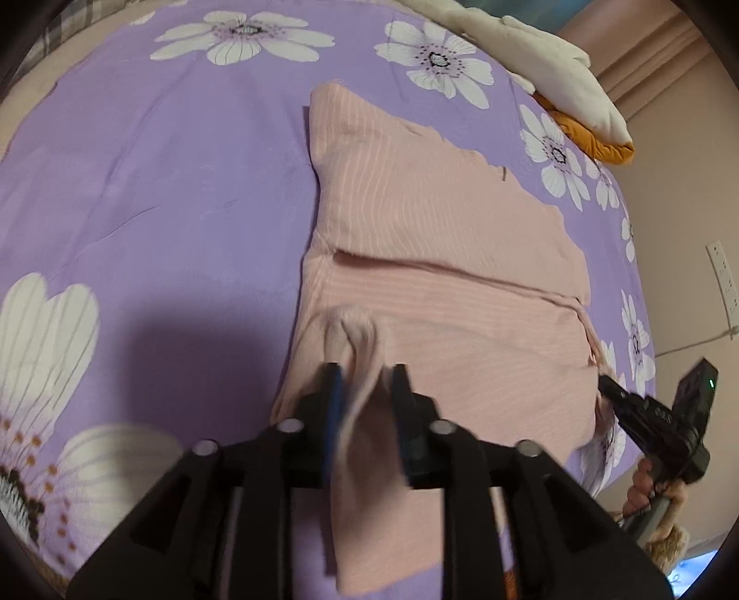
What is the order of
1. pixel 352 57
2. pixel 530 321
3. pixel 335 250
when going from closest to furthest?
pixel 335 250 < pixel 530 321 < pixel 352 57

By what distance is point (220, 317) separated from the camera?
11.6 cm

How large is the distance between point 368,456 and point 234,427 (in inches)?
2.30

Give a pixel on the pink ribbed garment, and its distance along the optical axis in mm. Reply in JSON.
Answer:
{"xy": [439, 240], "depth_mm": 180}

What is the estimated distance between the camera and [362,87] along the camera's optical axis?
9.74 inches

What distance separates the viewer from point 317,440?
0.246 ft

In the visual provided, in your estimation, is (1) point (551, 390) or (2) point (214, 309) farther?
(1) point (551, 390)

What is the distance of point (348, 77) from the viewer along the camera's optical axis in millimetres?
244

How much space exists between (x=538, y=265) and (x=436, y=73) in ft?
1.159

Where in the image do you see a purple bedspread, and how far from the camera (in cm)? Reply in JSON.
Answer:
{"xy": [175, 194], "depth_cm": 12.3}

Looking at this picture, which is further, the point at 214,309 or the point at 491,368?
the point at 491,368

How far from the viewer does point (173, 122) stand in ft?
0.439

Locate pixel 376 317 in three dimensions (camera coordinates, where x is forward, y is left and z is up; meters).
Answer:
(0.129, -0.003, -0.007)

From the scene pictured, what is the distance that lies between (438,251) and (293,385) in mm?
117

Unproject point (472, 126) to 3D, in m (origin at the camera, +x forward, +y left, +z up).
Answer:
(0.324, -0.143, 0.246)

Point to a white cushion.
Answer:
(554, 69)

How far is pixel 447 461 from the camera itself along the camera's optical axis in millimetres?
67

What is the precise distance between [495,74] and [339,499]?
2.156 feet

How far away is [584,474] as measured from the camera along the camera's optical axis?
19.7 cm

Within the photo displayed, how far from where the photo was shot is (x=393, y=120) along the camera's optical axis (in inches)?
8.01
